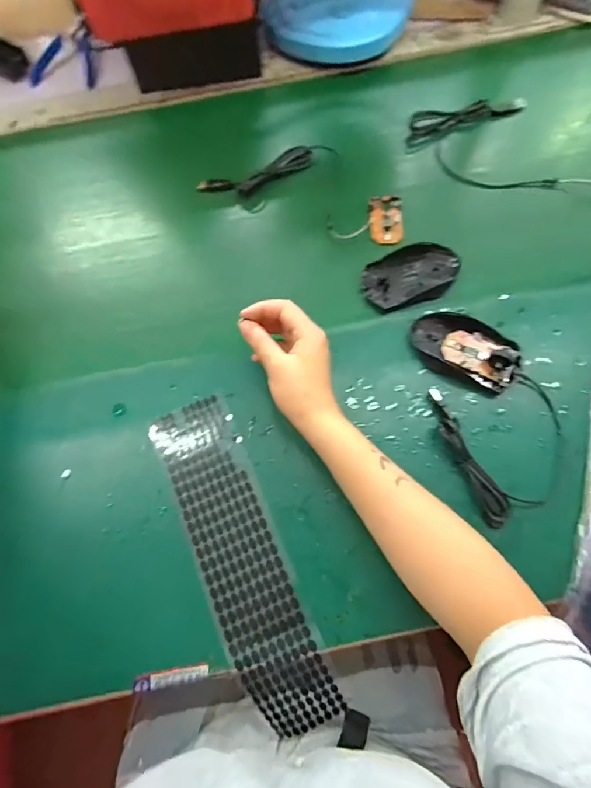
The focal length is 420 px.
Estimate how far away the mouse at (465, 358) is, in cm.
43.8
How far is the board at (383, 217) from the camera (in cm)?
51.0
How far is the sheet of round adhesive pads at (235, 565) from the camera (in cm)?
40.7
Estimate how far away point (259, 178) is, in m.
0.535
